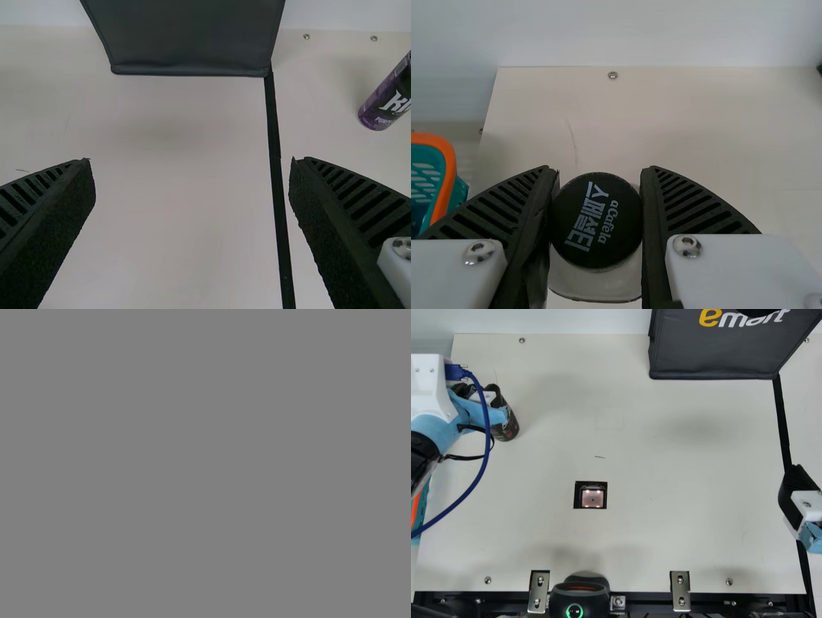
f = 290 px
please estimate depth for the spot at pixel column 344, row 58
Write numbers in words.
Five hundred fifty-two millimetres.

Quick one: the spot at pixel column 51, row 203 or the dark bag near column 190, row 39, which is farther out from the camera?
The dark bag near column 190, row 39.

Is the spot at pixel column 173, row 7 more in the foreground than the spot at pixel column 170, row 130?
Yes.

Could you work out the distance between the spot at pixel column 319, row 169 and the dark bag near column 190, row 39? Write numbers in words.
Four hundred thirteen millimetres.

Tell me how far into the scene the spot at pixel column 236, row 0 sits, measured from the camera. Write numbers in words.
Three hundred ninety-one millimetres.

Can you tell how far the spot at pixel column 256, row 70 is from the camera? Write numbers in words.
Five hundred twenty-five millimetres.

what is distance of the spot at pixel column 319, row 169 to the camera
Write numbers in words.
One hundred three millimetres.

